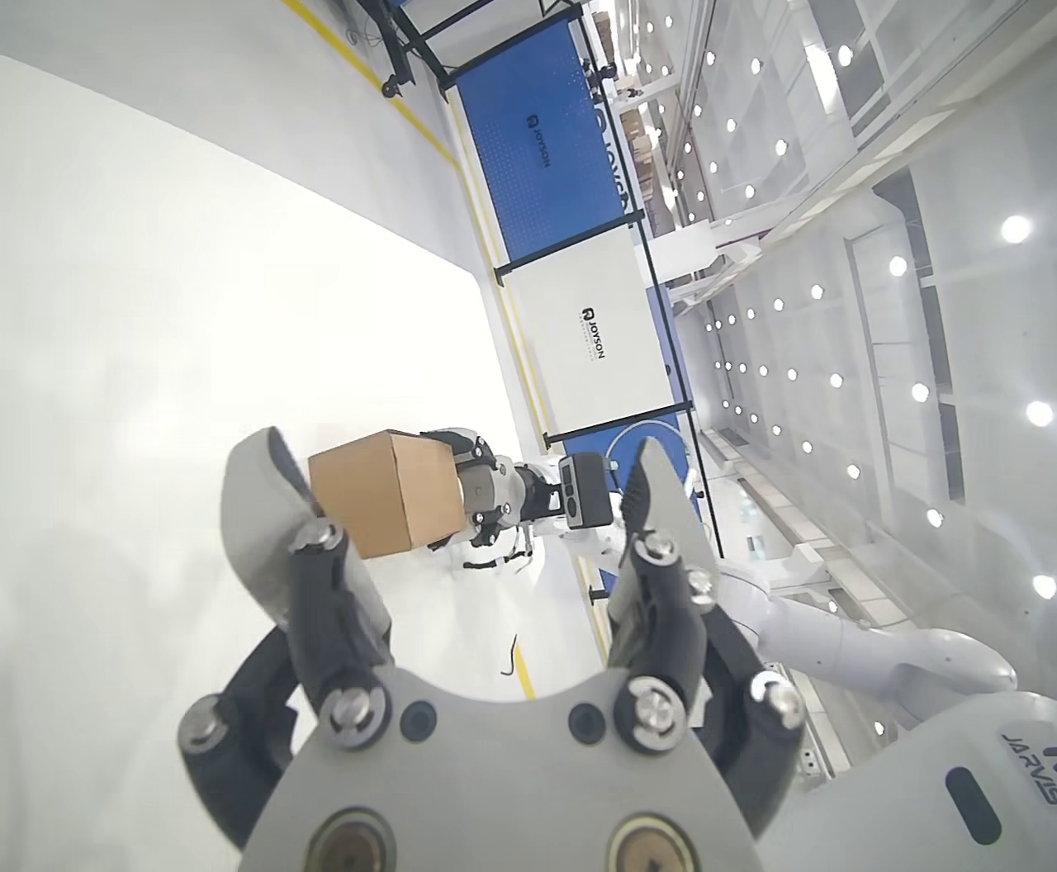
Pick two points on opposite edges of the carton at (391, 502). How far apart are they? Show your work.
Real size ~ 8.4 cm
Opposite edges: (370, 435), (408, 551)
Apparent size = sqrt((408 - 370)**2 + (551 - 435)**2) = 122 px
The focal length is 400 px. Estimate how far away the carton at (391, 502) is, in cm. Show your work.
Depth = focal length * real size / apparent size = 400 * 8.4 / 122 = 27.5 cm
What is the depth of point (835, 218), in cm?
422.6
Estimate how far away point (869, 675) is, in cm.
45.9
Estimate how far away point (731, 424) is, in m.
6.478
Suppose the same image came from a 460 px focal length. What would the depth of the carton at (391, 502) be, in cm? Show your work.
Depth = focal length * real size / apparent size = 460 * 8.4 / 122 = 31.7 cm
